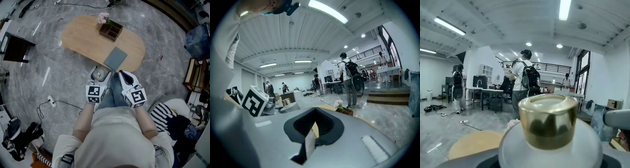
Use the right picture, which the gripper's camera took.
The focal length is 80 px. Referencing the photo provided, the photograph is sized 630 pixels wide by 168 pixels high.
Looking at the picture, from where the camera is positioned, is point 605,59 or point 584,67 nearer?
point 605,59

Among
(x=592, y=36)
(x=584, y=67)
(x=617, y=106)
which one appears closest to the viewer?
(x=617, y=106)

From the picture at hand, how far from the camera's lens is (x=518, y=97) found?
1447 millimetres

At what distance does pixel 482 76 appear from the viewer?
363.2 centimetres

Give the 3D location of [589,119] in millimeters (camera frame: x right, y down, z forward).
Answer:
(1949, 1013, 1719)

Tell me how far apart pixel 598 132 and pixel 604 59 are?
93.18 inches

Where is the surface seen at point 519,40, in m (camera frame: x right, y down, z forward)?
(-0.260, -1.567, 2.924)

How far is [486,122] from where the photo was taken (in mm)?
1830

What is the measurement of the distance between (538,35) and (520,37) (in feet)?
2.079

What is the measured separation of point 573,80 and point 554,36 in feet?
14.949

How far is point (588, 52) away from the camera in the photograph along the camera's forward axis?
3.762m

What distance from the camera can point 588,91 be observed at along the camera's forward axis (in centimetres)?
274.6

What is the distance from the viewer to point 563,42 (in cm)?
233.2

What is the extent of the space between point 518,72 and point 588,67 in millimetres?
4072

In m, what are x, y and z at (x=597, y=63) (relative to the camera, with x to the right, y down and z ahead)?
(2.651, -0.981, 2.309)

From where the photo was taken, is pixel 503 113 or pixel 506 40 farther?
pixel 506 40

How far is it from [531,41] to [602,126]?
3232mm

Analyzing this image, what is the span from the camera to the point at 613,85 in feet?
4.353

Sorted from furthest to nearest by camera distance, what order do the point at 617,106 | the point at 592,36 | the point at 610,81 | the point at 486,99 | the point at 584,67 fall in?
1. the point at 584,67
2. the point at 486,99
3. the point at 592,36
4. the point at 610,81
5. the point at 617,106

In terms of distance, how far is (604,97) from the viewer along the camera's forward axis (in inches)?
61.86

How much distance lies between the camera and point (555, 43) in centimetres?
249.4

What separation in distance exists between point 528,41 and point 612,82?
9.723 feet

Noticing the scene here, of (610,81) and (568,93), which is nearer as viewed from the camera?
(610,81)
